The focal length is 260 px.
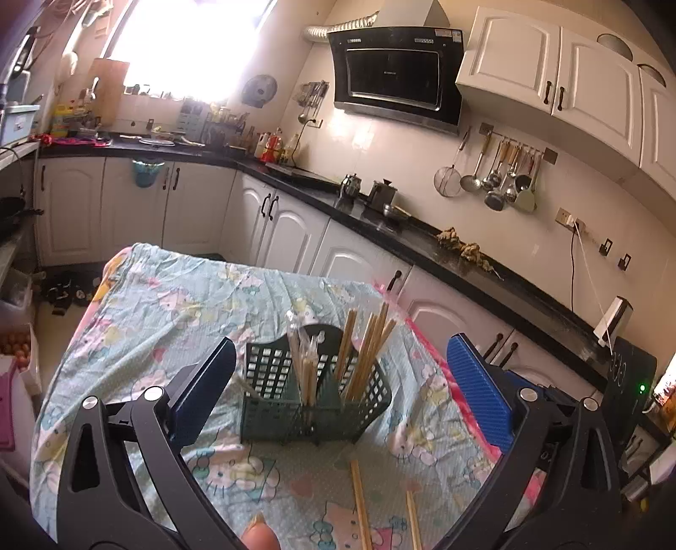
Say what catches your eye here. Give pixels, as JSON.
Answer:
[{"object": "cabinets", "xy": [562, 76]}]

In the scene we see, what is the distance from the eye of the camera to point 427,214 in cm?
131.3

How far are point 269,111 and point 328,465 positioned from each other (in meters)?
2.276

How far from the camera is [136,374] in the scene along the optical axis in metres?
0.269

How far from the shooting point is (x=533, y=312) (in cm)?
70.6

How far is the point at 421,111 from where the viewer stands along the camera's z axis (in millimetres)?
1156

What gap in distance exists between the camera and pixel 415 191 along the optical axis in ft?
4.396

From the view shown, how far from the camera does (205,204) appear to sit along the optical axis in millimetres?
1396

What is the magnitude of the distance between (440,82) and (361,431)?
1.416 metres

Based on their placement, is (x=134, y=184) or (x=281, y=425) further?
(x=134, y=184)

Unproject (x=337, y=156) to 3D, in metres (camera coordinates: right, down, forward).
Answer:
(-0.002, -0.764, 1.653)

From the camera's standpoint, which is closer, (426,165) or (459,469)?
(459,469)

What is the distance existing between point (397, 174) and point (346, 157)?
0.408 meters

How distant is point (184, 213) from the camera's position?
1.317 m

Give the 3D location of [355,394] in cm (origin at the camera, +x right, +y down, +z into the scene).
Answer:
(2.5, 17.0, 32.7)

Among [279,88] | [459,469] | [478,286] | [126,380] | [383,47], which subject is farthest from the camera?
[279,88]

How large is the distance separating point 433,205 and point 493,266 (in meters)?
0.450

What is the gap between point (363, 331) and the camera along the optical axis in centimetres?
59.9
